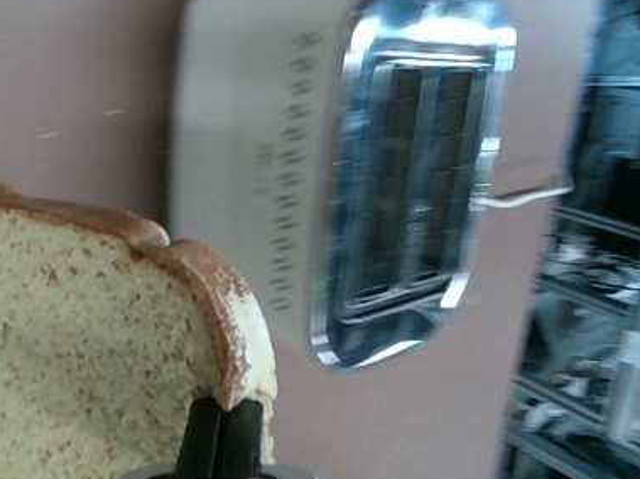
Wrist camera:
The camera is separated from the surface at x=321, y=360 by 39.6 cm.
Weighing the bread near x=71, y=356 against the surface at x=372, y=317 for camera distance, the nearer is the bread near x=71, y=356.
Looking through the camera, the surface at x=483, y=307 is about 89.5 cm away.
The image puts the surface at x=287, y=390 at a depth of 66.1 cm.
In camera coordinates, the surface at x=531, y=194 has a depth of 87.2 cm.
